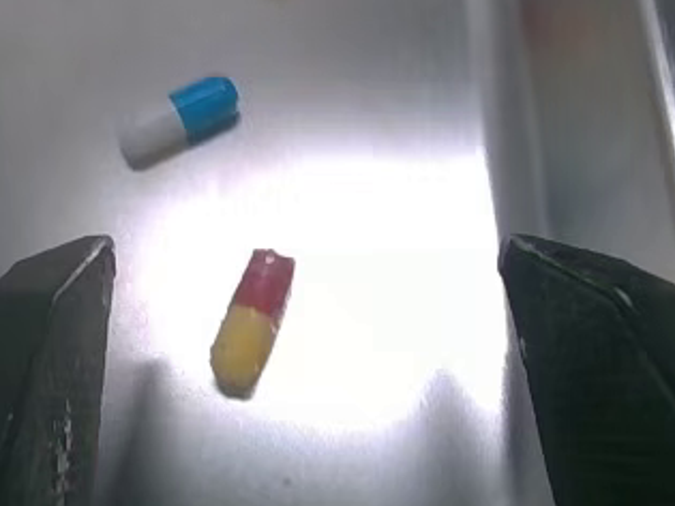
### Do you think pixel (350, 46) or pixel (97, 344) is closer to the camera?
pixel (97, 344)

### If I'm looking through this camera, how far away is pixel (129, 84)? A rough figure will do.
14 cm

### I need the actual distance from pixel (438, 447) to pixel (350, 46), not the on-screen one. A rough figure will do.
7 cm

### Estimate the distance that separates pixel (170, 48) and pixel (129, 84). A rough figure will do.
1 cm

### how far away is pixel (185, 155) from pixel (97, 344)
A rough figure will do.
4 cm

